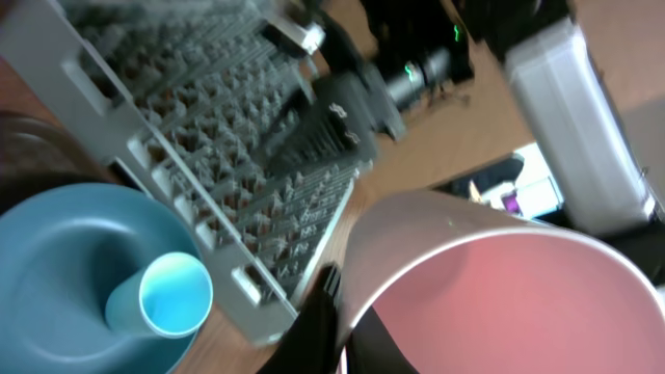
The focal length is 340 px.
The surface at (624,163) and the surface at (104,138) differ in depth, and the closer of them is the surface at (624,163).
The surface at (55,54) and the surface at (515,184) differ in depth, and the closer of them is the surface at (55,54).
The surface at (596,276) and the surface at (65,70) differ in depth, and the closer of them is the surface at (596,276).
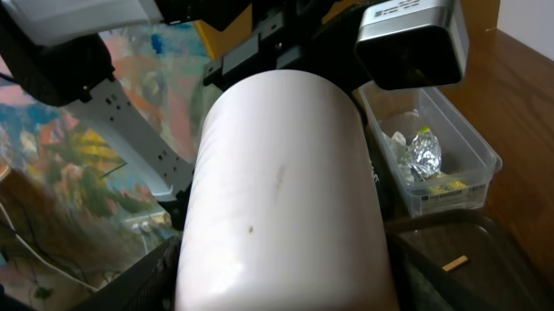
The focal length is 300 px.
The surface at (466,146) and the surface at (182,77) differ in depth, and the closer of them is the surface at (466,146).
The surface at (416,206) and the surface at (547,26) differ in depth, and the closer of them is the surface at (416,206).
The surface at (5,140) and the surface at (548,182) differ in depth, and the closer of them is the surface at (548,182).
